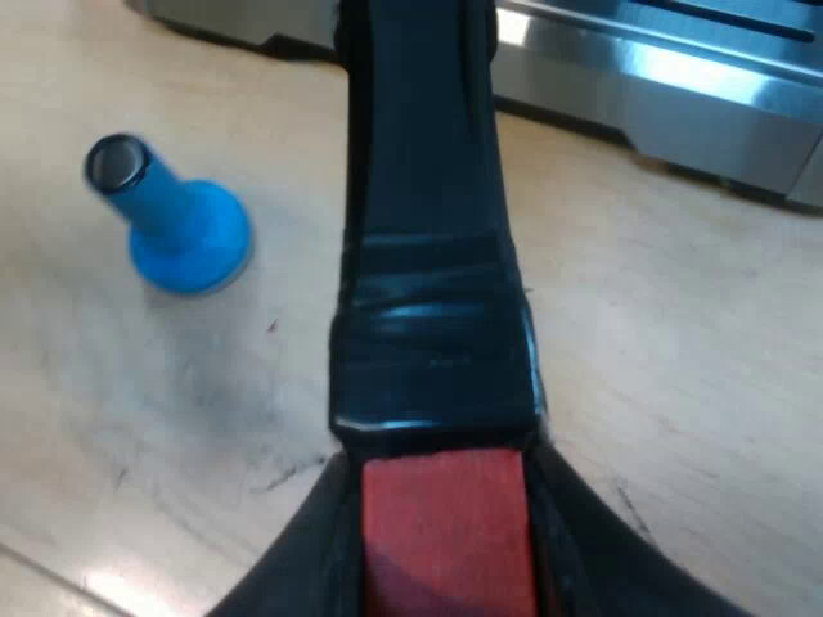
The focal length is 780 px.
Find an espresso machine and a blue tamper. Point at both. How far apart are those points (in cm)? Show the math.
Espresso machine: at (669, 77), depth ≈ 27.6 cm
Blue tamper: at (175, 219), depth ≈ 29.7 cm
Offset across the image ≈ 18.5 cm
Depth offset = 29.7 - 27.6 = 2.1 cm
Total distance = sqrt(offset across the image^2 + depth offset^2) = sqrt(18.5^2 + 2.1^2) = 18.6 cm
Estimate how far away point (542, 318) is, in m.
0.310
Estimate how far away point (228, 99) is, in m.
0.363
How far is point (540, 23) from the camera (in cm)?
28.9
